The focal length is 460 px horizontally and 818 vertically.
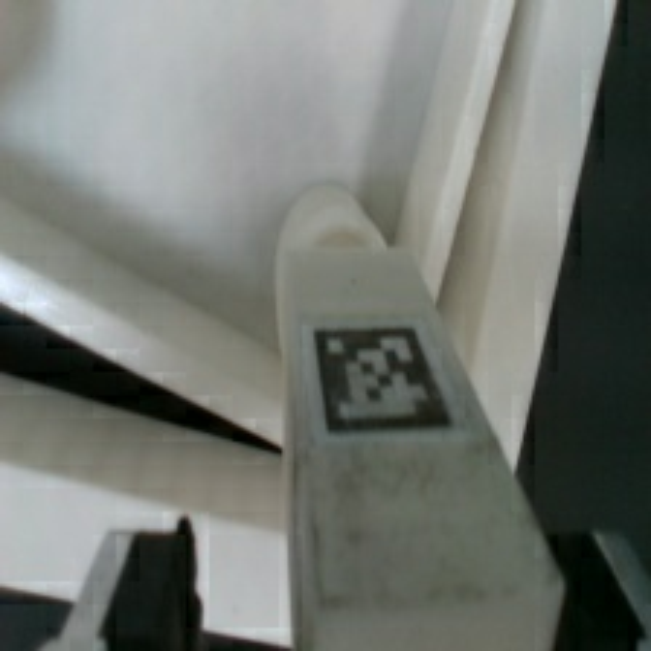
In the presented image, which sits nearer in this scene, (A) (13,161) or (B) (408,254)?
(B) (408,254)

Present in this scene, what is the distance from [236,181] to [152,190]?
25mm

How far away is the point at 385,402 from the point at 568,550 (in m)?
0.036

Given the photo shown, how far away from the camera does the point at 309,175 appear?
14.5 cm

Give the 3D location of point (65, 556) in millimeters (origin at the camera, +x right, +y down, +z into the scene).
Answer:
(-71, 36, 124)

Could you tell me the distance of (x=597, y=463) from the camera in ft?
0.595

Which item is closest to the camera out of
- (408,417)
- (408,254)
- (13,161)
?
(408,417)

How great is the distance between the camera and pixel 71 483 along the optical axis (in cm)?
12.2

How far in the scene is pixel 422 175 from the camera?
14.0cm

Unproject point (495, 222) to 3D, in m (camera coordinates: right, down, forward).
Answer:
(0.046, -0.015, 0.128)

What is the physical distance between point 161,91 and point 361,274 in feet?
0.236

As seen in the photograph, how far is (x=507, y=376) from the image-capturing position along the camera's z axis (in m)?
0.136

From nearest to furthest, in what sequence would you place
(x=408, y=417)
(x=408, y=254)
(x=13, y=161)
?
(x=408, y=417), (x=408, y=254), (x=13, y=161)

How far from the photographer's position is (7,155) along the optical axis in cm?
12.7

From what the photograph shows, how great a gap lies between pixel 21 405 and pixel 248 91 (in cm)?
8.2

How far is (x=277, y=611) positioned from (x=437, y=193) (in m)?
0.083

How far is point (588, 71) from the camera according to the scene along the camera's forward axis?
0.407 feet

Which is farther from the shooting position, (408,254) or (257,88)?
(257,88)

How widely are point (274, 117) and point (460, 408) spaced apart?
8.7 cm

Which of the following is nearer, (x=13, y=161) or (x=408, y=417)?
(x=408, y=417)

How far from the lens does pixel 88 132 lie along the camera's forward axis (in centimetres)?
13.1

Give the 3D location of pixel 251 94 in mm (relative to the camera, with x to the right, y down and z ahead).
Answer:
(-24, -38, 138)

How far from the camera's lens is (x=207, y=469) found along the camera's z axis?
13.7 centimetres
